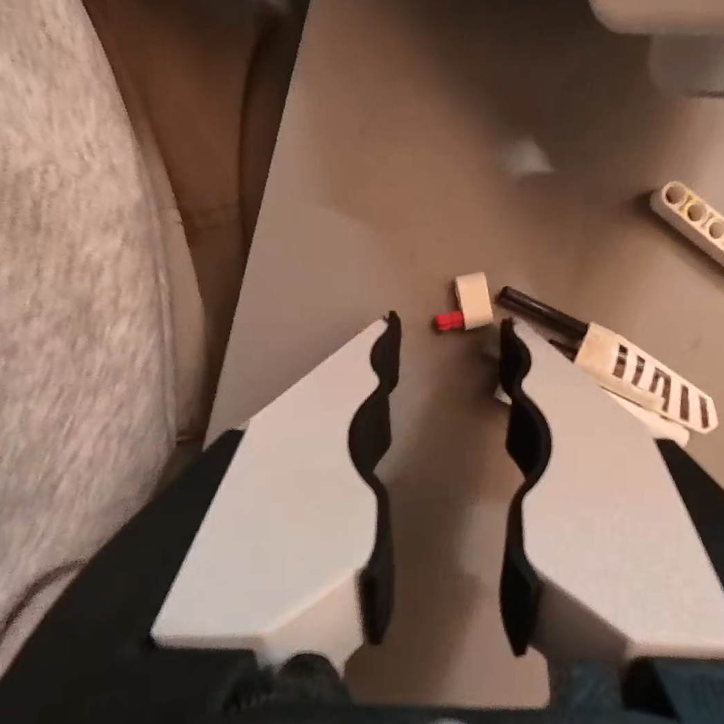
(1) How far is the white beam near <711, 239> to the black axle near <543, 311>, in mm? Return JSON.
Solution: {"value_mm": 52}
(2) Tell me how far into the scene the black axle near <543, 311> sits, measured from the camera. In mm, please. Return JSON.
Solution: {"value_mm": 150}
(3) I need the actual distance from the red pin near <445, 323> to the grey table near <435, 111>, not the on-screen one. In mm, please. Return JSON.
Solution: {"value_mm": 60}
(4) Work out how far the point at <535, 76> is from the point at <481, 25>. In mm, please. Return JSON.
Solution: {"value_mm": 20}
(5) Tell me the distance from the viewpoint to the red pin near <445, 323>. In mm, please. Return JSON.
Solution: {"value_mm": 152}
